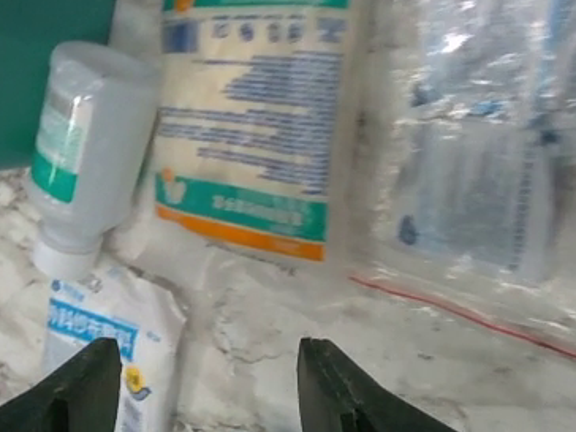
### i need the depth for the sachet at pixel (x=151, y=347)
Depth: 265 mm.

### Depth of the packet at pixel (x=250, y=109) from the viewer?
The packet at pixel (x=250, y=109) sits about 214 mm away.

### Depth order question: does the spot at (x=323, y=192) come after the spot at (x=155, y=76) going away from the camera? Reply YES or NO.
NO

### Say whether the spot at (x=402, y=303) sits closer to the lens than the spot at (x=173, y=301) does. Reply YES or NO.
YES

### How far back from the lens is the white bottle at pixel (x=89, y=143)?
I'd say 240 mm.

